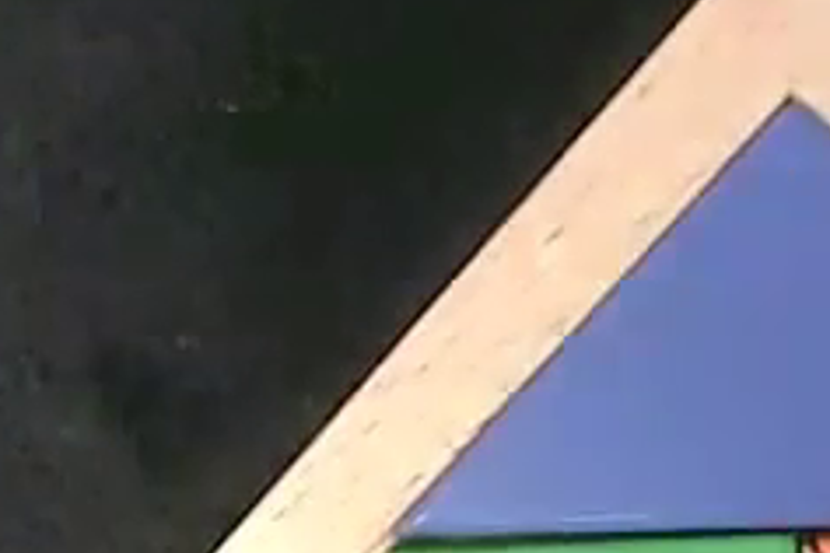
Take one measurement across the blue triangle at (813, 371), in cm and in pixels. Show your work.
Real size ≈ 3.5 cm
Edge pixels: (808, 109), (817, 529)
Apparent size = √((817 − 808)² + (529 − 109)²) = 420 px
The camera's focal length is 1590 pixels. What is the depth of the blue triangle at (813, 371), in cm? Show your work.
Depth = focal length × real size / apparent size = 1590 × 3.5 / 420 = 13.2 cm
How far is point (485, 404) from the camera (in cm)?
14.2
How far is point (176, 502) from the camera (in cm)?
14.9
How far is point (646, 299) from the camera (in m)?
0.137
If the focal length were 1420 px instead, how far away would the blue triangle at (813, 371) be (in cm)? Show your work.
Depth = focal length × real size / apparent size = 1420 × 3.5 / 420 = 11.8 cm
